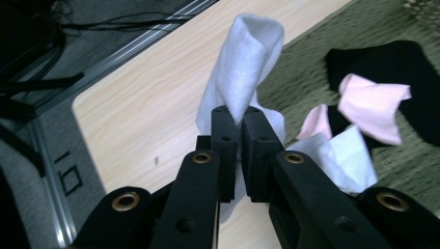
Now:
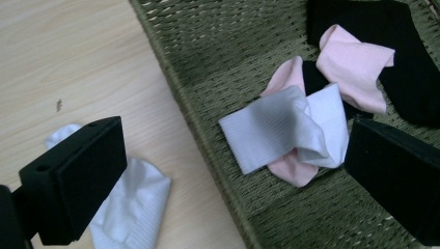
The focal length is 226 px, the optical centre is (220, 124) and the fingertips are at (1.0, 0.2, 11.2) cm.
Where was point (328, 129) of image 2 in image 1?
[353, 161]
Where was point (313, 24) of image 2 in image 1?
[333, 74]
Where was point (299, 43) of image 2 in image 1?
[323, 90]
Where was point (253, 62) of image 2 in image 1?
[288, 112]
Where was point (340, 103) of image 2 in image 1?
[361, 140]
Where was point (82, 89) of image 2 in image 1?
[170, 147]
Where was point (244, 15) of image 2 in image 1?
[276, 76]
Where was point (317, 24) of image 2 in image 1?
[335, 73]
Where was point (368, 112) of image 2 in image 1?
[386, 144]
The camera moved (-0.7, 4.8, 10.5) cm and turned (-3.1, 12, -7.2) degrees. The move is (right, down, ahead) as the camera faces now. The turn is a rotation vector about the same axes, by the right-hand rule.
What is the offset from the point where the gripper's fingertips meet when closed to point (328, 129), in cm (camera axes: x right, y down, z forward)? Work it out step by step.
In image 1: (353, 161)
Lens distortion: small
Without the rotation = (353, 161) rotated by (3.1, -12, 7.2) degrees = (291, 158)
Shift in x = 291 - 328 = -37 px
Pixels from centre = 291 - 220 = 71 px
Depth = (focal length * move right - pixels from centre * move ahead) / shift = (226 * (-0.7) - 71 * 10.5) / (-37) = (-158.2 - 745.5) / (-37) = -903.7 / (-37) = 24.4 cm
Right of the camera = (x - centre x) * depth / focal length = (328 - 220) * 24.4 / 226 = 11.7 cm
Down from the camera = (y - centre y) * depth / focal length = (129 - 124) * 24.4 / 226 = 0.5 cm
Offset = (right, down, depth) - fingertips = (11.7, 0.5, 24.4) - (1.0, 0.2, 11.2) = (10.7, 0.3, 13.2) cm
Between the fingers? no
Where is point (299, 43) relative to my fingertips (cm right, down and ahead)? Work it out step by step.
In image 1: (323, 90)
Lens distortion: small
Without the rotation = (323, 90) rotated by (3.1, -12, 7.2) degrees = (275, 90)
Shift in y = 90 - 43 = 47 px
Pixels from centre = 90 - 124 = -34 px
Depth = (focal length * move down - pixels from centre * move ahead) / shift = (226 * 4.8 - (-34) * 10.5) / 47 = (1084.8 - (-357)) / 47 = 1441.8 / 47 = 30.7 cm
Right of the camera ≈ 10.8 cm
Down from the camera ≈ -11.1 cm
Offset = (right, down, depth) - fingertips = (10.8, -11.1, 30.7) - (1.0, 0.2, 11.2) = (9.8, -11.3, 19.5) cm
Between the fingers? no
